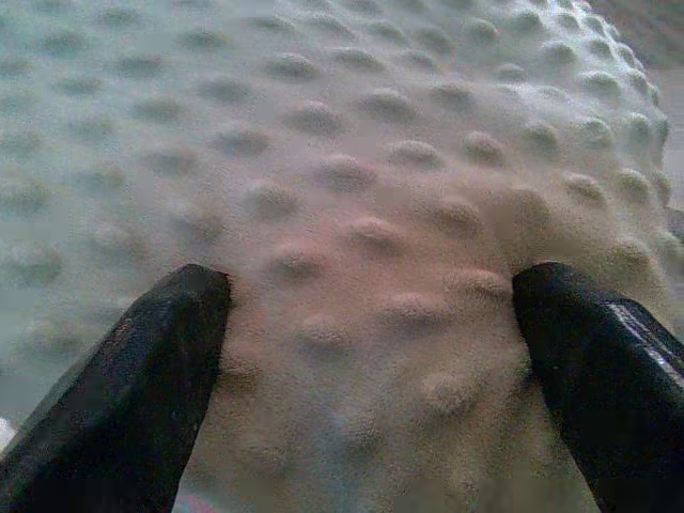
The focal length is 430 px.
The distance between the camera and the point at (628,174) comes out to 12.0 centimetres.
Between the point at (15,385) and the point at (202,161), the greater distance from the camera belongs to the point at (202,161).
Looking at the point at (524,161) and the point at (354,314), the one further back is the point at (524,161).
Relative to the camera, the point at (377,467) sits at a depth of 8.1 centimetres.
